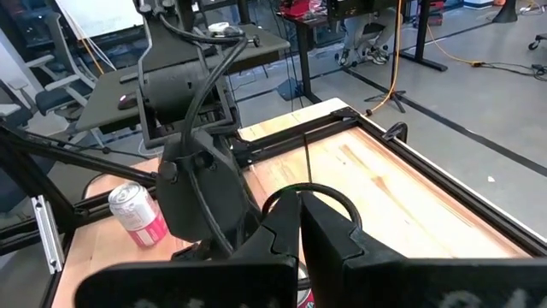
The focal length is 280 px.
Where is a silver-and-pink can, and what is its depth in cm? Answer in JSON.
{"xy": [135, 210], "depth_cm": 48.3}
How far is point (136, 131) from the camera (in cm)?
281.9
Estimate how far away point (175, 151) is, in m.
0.20
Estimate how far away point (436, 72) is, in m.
2.97
